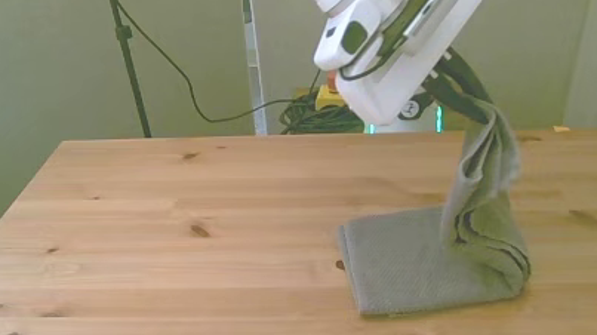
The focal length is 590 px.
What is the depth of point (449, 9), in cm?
64.0
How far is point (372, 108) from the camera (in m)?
0.62
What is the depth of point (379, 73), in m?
0.62
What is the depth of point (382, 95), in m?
0.62
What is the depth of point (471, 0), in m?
0.65
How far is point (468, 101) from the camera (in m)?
0.67
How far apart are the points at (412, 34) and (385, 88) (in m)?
0.07
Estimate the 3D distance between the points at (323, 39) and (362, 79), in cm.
6.0
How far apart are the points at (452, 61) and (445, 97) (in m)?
0.04
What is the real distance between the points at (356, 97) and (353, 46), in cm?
5.1
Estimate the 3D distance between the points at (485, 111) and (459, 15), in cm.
11.3
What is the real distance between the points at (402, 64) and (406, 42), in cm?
2.4
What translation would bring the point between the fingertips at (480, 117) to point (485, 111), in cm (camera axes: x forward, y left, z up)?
-1.1, -0.2, 0.6
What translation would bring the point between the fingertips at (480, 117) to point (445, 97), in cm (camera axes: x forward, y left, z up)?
-2.5, 4.7, 2.1
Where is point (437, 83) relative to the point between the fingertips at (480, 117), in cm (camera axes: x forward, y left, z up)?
-3.5, 5.7, 3.4
